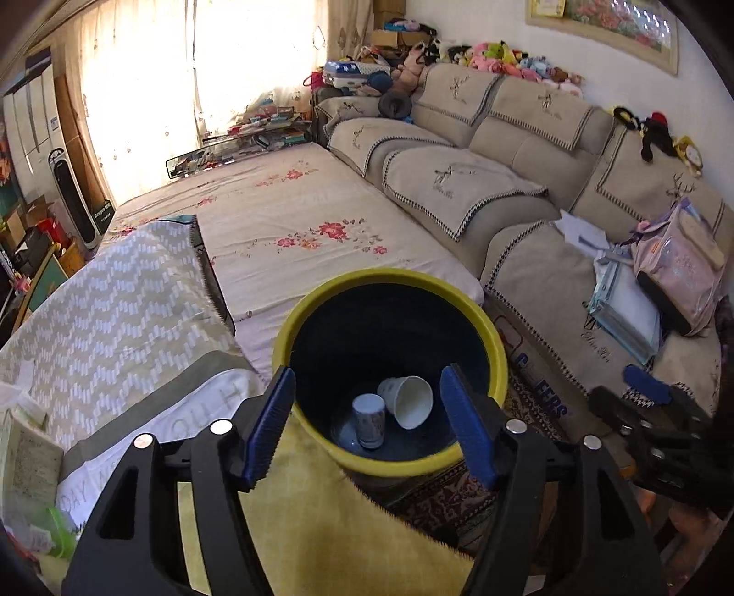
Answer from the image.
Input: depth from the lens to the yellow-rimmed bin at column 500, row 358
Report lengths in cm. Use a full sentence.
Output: Relative to the camera, the yellow-rimmed bin at column 500, row 358 sits at a depth of 26.2 centimeters.
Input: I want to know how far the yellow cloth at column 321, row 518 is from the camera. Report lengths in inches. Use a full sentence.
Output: From the lens, the yellow cloth at column 321, row 518 is about 5.3 inches away.
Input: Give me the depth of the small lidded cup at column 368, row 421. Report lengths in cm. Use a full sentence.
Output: In camera coordinates, the small lidded cup at column 368, row 421 has a depth of 34.6 centimeters.
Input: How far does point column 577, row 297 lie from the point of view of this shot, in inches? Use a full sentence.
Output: Point column 577, row 297 lies at roughly 24.4 inches from the camera.
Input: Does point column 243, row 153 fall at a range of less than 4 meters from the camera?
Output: Yes
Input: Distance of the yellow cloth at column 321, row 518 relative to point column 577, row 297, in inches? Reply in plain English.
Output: Straight-line distance, point column 577, row 297 to the yellow cloth at column 321, row 518: 31.5 inches.
